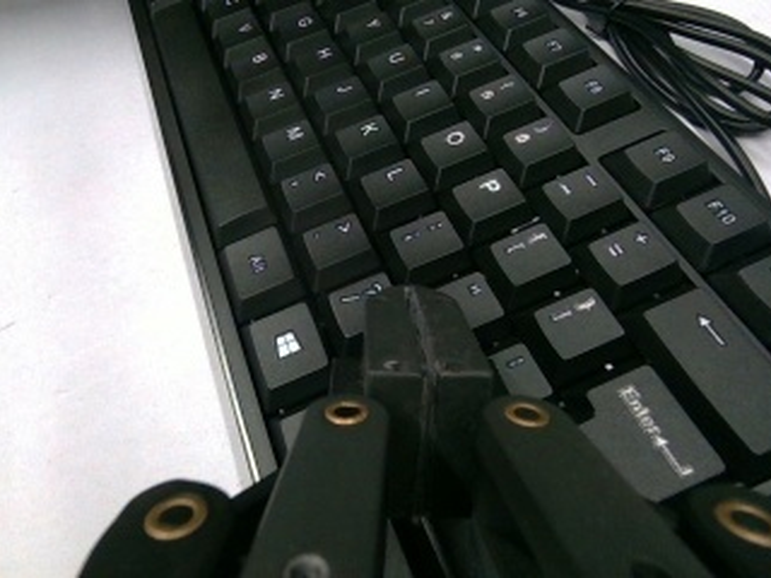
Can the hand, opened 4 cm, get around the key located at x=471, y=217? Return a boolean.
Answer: true
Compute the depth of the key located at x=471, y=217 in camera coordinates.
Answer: 124 mm, roughly.
